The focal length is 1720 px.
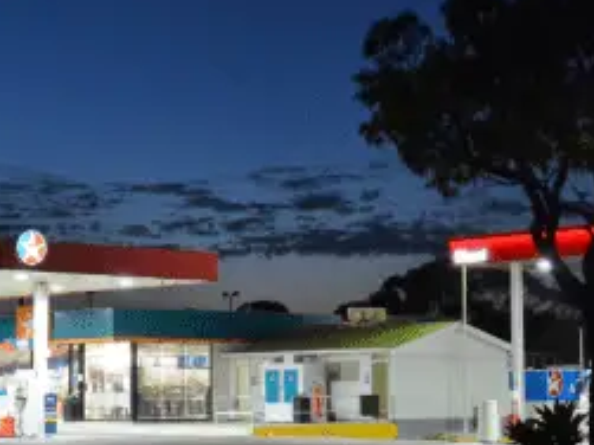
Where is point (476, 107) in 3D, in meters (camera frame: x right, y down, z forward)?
(2.45, -1.56, 23.42)

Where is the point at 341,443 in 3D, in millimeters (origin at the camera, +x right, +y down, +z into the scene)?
(1109, 5457, 42326)

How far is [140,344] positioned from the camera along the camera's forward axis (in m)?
70.6

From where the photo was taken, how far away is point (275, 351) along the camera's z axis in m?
65.8

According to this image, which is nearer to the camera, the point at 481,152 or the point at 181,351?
the point at 481,152

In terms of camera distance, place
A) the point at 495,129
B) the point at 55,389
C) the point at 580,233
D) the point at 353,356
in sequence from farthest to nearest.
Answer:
1. the point at 353,356
2. the point at 55,389
3. the point at 580,233
4. the point at 495,129

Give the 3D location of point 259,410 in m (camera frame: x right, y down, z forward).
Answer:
(-1.43, 7.12, 65.08)

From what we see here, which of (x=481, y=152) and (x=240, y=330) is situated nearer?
(x=481, y=152)

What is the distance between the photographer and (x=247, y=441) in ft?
147

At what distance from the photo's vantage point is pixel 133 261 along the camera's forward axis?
4615 centimetres

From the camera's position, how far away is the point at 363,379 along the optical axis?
61209 millimetres

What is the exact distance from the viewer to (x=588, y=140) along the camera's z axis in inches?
900

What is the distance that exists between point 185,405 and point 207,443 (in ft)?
92.4

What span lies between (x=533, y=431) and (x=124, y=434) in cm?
2914

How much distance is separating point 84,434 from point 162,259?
7.75 meters

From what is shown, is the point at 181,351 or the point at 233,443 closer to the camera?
the point at 233,443

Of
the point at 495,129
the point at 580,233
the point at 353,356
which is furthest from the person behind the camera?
the point at 353,356

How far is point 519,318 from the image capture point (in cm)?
4423

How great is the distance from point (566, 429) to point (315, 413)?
32.2 m

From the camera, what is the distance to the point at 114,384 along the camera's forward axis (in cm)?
7156

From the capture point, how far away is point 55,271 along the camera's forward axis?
45126mm

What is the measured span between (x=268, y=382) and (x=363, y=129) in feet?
137

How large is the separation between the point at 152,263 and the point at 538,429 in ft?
77.5
